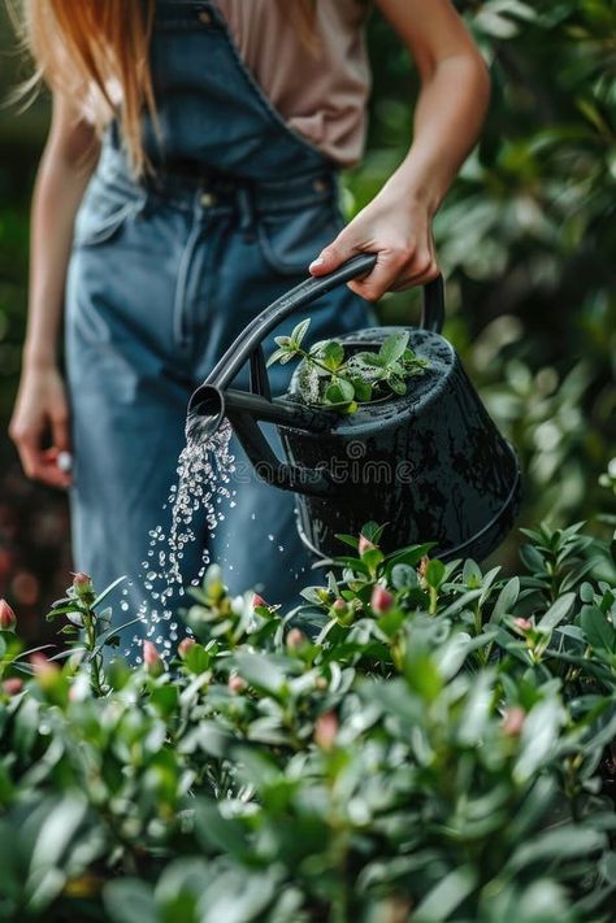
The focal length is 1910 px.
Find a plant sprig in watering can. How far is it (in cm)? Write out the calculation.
Position in the image: (348, 370)
Endpoints: (268, 364), (423, 373)
Apparent size = sqrt((423 - 268)^2 + (373 - 364)^2) = 155 px
Real size ≈ 14.1 cm
Depth = focal length * real size / apparent size = 1910 * 14.1 / 155 = 173.7 cm
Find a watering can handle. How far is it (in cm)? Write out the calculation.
Position in the image: (304, 300)
Endpoints: (208, 375), (442, 277)
Apparent size = sqrt((442 - 208)^2 + (375 - 277)^2) = 254 px
Real size ≈ 22.2 cm
Depth = focal length * real size / apparent size = 1910 * 22.2 / 254 = 166.9 cm
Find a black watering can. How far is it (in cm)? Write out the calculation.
Position in the image: (377, 442)
Endpoints: (221, 361), (515, 514)
Apparent size = sqrt((515 - 221)^2 + (514 - 361)^2) = 331 px
Real size ≈ 30.4 cm
Depth = focal length * real size / apparent size = 1910 * 30.4 / 331 = 175.4 cm
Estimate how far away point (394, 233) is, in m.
1.80
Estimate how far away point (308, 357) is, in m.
1.74
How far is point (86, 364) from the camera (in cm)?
223.2
